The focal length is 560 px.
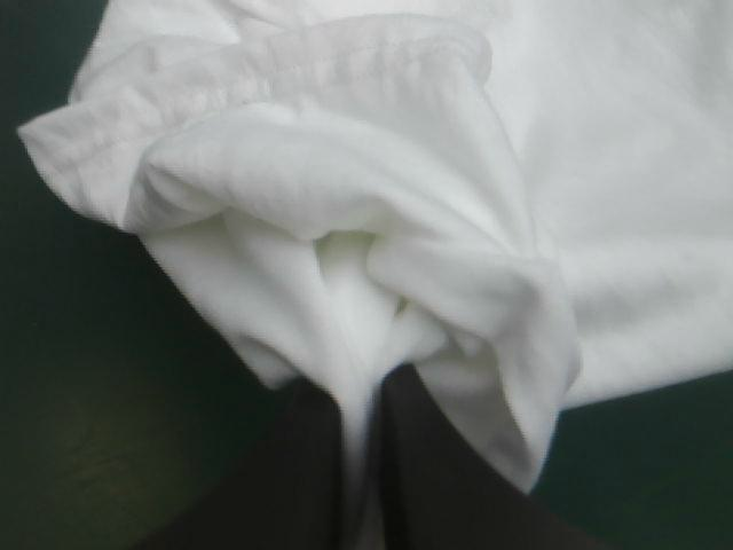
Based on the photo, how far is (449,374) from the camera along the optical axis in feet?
0.39

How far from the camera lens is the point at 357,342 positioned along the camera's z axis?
0.354 ft

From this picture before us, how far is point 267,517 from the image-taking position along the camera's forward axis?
6.4cm

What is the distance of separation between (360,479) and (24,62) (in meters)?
0.24

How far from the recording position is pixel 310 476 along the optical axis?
7.4 cm

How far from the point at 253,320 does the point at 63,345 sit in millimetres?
169

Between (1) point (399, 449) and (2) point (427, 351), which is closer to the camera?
(1) point (399, 449)

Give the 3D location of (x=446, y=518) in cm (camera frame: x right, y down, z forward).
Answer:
(0.9, 3.0, 6.4)

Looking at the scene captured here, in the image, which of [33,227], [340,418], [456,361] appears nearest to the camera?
[340,418]

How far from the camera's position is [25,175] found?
243mm

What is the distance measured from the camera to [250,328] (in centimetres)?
11.3

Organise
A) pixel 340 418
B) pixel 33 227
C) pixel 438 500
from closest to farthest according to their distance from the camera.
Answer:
pixel 438 500 < pixel 340 418 < pixel 33 227

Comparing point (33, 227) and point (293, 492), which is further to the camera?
point (33, 227)

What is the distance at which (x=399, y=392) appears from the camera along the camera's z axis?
0.320 ft

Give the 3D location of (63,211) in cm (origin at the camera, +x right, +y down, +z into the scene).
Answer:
(-12.8, -1.5, 24.4)

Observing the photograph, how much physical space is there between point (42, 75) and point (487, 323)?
0.23 m

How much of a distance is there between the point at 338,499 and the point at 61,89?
23.3cm

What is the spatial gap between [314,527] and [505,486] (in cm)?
2.5

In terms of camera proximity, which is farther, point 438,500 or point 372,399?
point 372,399

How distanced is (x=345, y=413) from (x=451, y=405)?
34mm

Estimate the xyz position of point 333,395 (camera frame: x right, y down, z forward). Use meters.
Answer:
(-0.005, 0.026, 0.097)

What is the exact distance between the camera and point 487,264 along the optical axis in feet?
0.37

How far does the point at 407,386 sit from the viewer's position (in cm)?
10.0
